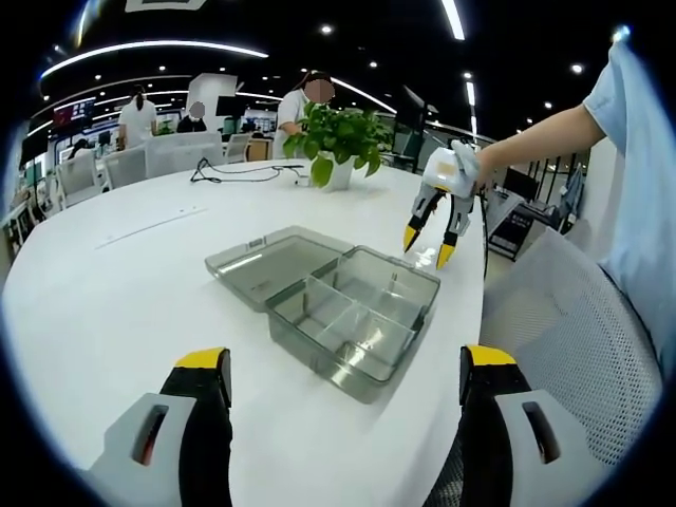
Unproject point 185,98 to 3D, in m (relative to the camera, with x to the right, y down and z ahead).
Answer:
(-3.905, -3.803, 3.434)

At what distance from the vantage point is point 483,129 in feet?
13.546

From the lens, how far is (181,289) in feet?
0.714

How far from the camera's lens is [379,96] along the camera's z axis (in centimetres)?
457.9

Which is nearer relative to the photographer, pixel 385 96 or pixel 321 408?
pixel 321 408

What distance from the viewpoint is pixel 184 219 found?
0.383 metres

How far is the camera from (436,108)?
4.273 m

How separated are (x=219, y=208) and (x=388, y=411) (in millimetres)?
505

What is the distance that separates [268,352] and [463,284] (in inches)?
12.30

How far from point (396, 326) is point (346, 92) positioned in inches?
237.03

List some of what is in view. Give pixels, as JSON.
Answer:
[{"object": "box", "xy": [349, 307]}]

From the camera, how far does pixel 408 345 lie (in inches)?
6.18

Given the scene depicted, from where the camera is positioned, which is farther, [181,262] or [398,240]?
[398,240]

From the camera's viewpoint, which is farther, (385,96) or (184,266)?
(385,96)

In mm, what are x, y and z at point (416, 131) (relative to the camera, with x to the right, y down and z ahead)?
(716, -1192, 1878)

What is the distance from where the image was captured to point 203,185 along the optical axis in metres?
0.614

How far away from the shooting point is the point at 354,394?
0.515 ft

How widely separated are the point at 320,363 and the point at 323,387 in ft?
0.079
